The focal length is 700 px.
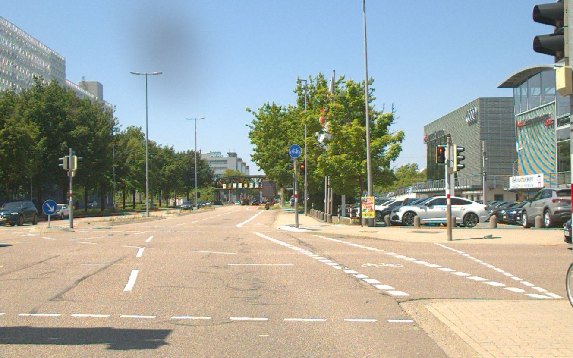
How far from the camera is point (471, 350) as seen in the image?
6.83m

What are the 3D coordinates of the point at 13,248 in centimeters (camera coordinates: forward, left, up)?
(1993, 780, -190)

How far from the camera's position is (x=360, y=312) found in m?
8.88

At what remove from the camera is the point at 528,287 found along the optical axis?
11.1 m

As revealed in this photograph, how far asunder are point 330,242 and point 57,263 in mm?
9069

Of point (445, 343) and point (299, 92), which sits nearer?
point (445, 343)

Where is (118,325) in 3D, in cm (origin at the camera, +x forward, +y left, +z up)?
(794, 191, -160)

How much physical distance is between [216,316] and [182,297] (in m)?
1.60

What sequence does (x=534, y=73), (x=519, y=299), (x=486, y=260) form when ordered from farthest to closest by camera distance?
(x=534, y=73)
(x=486, y=260)
(x=519, y=299)

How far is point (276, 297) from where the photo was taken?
399 inches

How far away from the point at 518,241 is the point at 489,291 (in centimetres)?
1175

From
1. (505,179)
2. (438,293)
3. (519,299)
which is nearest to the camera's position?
(519,299)

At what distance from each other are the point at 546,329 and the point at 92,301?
19.4ft

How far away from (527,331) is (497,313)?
1083 mm

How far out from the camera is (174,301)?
31.6ft

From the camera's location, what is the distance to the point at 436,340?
7.18 meters

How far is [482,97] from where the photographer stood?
7550 cm

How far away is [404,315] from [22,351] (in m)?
4.49

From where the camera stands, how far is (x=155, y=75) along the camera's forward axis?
51.2 metres

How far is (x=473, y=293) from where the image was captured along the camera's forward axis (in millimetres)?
10602

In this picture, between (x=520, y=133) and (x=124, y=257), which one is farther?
(x=520, y=133)

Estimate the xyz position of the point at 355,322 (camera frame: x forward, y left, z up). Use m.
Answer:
(8.16, -0.82, -1.61)

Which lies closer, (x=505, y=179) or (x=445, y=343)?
(x=445, y=343)
